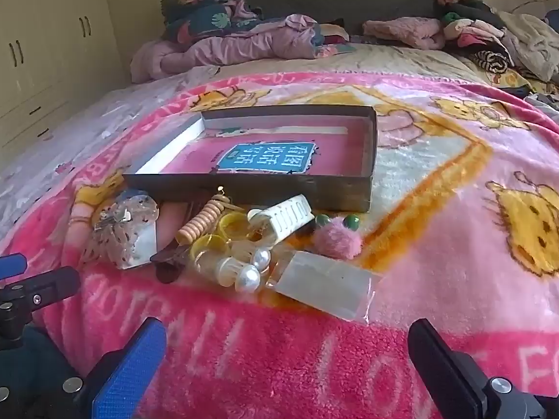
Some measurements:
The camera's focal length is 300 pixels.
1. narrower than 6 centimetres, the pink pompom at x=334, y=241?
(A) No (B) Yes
(B)
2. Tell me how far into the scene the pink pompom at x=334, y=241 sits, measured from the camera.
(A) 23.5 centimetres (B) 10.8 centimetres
(A)
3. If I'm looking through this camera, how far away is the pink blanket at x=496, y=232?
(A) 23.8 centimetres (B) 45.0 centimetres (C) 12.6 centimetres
(A)
